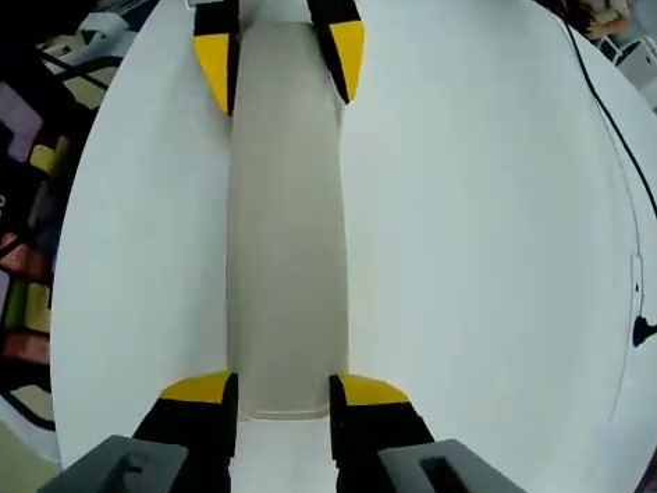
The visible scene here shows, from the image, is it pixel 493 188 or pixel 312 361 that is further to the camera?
pixel 493 188

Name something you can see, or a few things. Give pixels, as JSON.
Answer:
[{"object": "cable", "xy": [645, 188]}]

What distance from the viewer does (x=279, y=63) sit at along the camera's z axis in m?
0.141

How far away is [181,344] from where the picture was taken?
5.65 inches

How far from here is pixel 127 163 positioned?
15.6 cm

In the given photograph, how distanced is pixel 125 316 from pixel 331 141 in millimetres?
154

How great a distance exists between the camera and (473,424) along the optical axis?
15.6 centimetres

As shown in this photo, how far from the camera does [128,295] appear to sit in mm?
143

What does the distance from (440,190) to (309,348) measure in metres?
0.126

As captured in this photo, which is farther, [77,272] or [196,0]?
[77,272]

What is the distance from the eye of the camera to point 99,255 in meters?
0.144

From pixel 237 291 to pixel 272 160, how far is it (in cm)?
6.2

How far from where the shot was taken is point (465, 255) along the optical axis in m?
0.172

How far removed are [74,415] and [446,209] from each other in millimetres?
292

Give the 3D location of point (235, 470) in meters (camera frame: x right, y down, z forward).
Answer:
(-0.050, 0.137, 0.134)

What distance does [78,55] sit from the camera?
0.808 feet

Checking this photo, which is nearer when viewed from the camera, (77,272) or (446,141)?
(77,272)

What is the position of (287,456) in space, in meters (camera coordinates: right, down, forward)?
(-0.019, 0.124, 0.140)
